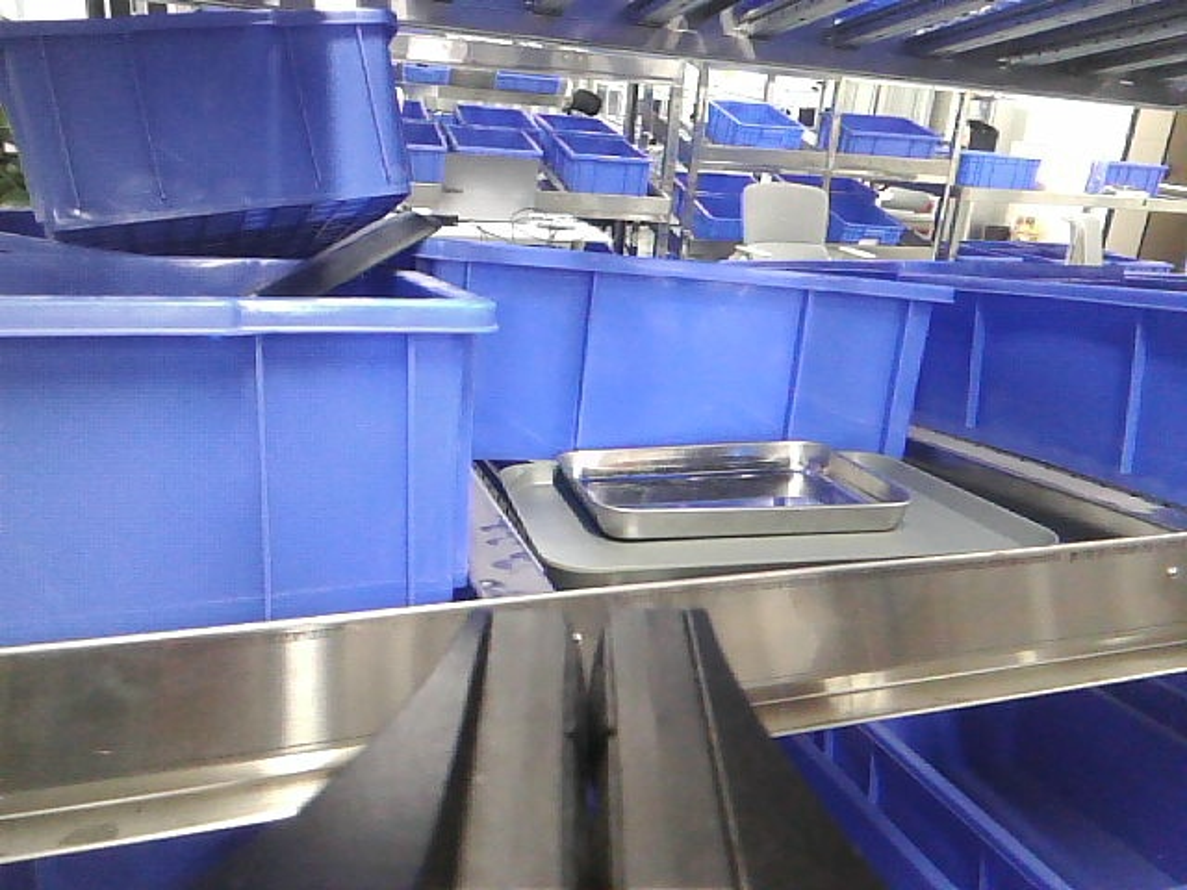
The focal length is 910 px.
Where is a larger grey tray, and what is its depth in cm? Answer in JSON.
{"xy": [965, 521], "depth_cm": 68.7}
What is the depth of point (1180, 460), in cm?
70.7
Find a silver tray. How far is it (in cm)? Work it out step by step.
Position in the image: (733, 486)
Edge pixels: (574, 497), (891, 483)
Apparent size = √((891 − 574)² + (497 − 483)²) = 317 px
Real size ≈ 24.1 cm
Distance from the camera = focal length × real size / apparent size = 910 × 24.1 / 317 = 69.2 cm
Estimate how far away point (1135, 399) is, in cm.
73.6
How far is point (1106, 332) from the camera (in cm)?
75.5
